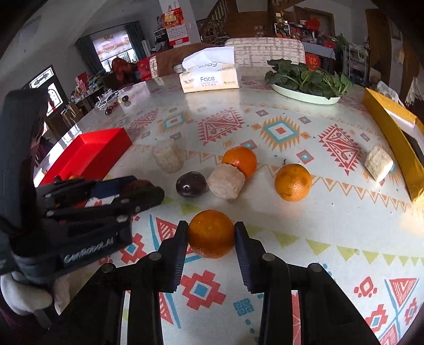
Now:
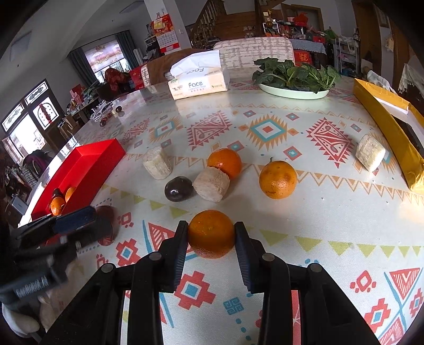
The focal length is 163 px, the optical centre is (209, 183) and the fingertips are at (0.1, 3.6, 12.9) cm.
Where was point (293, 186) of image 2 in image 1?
[307, 190]
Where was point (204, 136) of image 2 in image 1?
[216, 132]
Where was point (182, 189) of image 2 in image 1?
[195, 185]
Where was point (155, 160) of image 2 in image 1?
[167, 153]
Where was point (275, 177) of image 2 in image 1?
[292, 180]
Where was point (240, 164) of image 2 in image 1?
[256, 163]
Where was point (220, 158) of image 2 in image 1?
[237, 155]
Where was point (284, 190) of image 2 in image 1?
[299, 194]
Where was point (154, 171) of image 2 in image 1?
[164, 164]
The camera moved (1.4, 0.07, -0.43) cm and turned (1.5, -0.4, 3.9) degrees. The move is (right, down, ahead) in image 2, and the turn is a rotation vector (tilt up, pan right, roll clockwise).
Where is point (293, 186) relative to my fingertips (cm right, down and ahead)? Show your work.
In image 1: (307, 190)
Lens distortion: too large to triangulate
Estimated depth: about 12.2 cm
Right of the camera: about 6.9 cm
Down from the camera: about 0.3 cm
From the fingertips = (right, down, depth) - fingertips = (6.9, 0.3, 12.2) - (0.1, 3.6, 12.9) = (6.8, -3.3, -0.7) cm
Would the fingertips close on that exact spot? no
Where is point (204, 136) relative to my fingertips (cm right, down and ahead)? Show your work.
In image 1: (216, 132)
Lens distortion: small
Corrected for the turn = (216, 132) rotated by (-1.5, 0.4, -3.9) degrees = (214, 136)
Shift in x = 214 - 204 = 10 px
Pixels from centre = 214 - 209 = 5 px
Depth = (focal length * move right - pixels from centre * move ahead) / shift = (163 * 1.4 - 5 * (-0.43)) / 10 = (228.2 - (-2.15)) / 10 = 230.35 / 10 = 23.0 cm
Right of the camera = (x - centre x) * depth / focal length = (204 - 209) * 23.0 / 163 = -0.7 cm
Down from the camera = (y - centre y) * depth / focal length = (136 - 183) * 23.0 / 163 = -6.6 cm
From the fingertips = (right, down, depth) - fingertips = (-0.7, -6.6, 23.0) - (0.1, 3.6, 12.9) = (-0.8, -10.2, 10.1) cm
Would the fingertips close on that exact spot? no
